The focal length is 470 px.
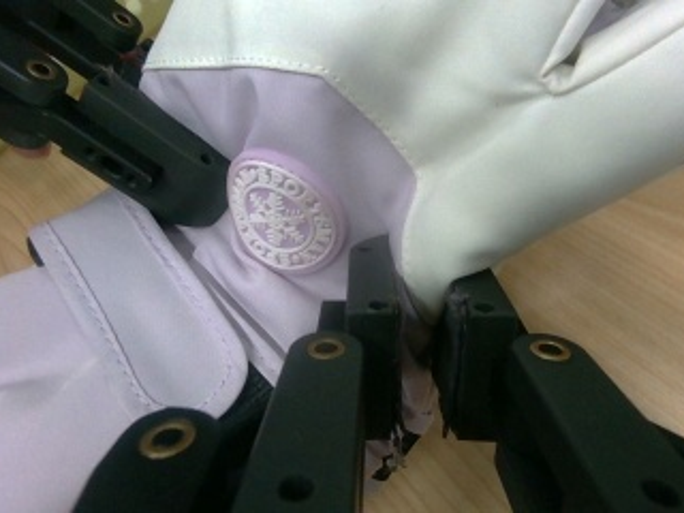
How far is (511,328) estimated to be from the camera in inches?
3.01

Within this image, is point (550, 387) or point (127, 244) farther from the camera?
point (127, 244)

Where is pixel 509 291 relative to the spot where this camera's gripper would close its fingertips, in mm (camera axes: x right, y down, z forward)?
(53, 8, 73)

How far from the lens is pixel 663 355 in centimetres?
16.3

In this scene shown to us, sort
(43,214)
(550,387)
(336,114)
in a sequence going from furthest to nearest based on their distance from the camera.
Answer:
(43,214) → (336,114) → (550,387)

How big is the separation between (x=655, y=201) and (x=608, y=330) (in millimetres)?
64

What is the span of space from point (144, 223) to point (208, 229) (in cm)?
1.4

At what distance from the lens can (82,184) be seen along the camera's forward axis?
253 mm

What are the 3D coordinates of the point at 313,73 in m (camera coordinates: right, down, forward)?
(-0.005, -0.032, 0.083)

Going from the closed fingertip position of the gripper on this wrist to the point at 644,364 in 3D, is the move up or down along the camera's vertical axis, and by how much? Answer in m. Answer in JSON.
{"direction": "down", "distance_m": 0.033}

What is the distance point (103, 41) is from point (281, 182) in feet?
0.252

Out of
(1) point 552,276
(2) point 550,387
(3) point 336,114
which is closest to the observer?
(2) point 550,387

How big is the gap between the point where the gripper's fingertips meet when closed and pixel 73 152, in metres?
0.084

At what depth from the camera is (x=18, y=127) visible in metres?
0.103

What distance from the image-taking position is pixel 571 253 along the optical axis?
0.187 metres

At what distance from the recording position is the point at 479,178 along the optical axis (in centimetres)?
8.0

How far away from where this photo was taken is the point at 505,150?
2.97 inches

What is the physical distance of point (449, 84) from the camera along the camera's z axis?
76 millimetres

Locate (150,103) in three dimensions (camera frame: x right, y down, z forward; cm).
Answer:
(-4.0, -3.2, 10.0)

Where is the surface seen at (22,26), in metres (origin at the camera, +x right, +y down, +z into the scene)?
(-0.079, -0.057, 0.119)

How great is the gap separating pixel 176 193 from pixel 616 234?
0.173m

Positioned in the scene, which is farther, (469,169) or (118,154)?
(118,154)

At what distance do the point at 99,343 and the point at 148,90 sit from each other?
53mm

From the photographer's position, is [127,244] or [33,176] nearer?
[127,244]

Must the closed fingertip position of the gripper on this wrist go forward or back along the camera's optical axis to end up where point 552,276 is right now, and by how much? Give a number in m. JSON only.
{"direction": "forward", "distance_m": 0.073}

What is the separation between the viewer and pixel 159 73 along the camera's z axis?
0.098 m

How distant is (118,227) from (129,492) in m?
0.075
